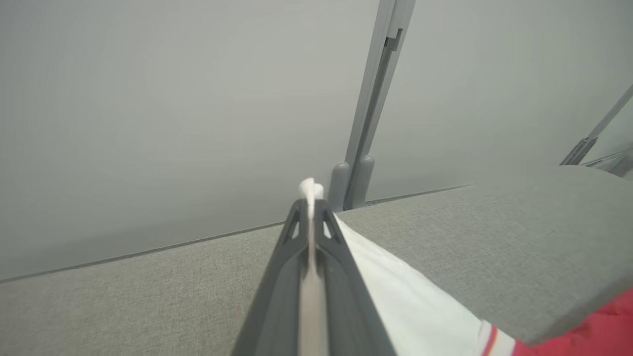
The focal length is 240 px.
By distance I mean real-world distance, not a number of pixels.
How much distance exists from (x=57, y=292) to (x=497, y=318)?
338 millimetres

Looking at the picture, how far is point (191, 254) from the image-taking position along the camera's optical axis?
20.8 centimetres

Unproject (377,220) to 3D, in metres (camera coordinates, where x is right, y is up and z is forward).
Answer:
(0.067, -0.034, 0.266)

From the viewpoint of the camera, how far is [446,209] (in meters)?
0.300

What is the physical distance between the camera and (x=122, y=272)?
18.6cm

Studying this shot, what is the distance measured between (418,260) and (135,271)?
9.53 inches

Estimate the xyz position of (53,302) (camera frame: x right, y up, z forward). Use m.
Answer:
(-0.187, -0.081, 0.159)

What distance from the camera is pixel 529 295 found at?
20.9cm

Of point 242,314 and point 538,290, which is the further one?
point 538,290

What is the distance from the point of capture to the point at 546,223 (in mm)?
310

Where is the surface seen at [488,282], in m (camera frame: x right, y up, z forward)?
(0.156, -0.085, 0.214)

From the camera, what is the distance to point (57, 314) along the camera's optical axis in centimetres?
15.4

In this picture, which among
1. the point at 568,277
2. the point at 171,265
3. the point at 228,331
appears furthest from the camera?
the point at 568,277

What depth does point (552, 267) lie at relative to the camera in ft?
0.794

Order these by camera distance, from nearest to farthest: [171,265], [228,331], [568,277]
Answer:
[228,331] → [171,265] → [568,277]

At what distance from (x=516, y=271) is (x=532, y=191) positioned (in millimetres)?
238

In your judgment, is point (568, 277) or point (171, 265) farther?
point (568, 277)

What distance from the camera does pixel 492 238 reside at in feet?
0.870

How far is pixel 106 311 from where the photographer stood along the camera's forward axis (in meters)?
0.160

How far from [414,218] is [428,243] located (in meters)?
0.038

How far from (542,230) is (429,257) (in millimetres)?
189

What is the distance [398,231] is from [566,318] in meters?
0.159

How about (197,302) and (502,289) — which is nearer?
(197,302)
